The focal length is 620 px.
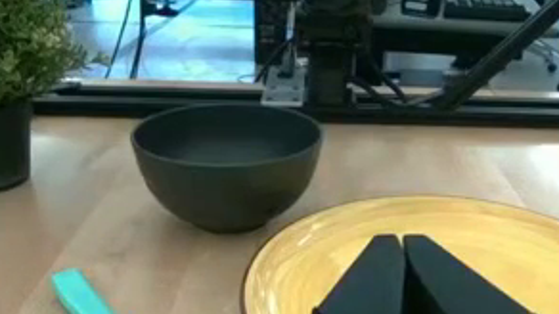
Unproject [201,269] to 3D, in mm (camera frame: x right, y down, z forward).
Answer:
(-53, 79, 447)

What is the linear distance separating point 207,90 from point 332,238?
422 mm

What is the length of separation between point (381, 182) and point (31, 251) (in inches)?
11.97

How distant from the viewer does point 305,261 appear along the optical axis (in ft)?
1.382

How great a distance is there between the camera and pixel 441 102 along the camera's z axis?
747mm

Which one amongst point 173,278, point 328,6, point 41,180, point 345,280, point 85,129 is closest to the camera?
point 345,280

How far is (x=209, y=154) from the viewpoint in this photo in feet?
1.861

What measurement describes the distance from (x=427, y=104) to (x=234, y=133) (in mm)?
287

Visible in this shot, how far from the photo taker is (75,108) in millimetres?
774

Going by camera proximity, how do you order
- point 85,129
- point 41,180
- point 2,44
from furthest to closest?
point 85,129 → point 41,180 → point 2,44

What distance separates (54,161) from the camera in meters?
0.635

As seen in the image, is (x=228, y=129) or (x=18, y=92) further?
(x=228, y=129)

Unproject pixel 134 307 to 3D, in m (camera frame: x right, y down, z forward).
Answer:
(-0.091, 0.096, 0.406)

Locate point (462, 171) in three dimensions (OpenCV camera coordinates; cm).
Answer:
(18.6, 1.5, 61.3)

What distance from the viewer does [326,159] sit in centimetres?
64.1

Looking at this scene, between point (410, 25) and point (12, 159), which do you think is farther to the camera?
point (410, 25)

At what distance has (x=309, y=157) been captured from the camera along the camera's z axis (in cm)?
46.8

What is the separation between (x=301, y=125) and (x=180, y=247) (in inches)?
5.79

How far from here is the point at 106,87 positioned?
829 millimetres

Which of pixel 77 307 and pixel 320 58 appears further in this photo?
pixel 320 58

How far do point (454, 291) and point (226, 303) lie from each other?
343 mm

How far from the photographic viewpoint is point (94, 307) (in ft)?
1.287

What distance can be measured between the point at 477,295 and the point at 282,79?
30.49 inches
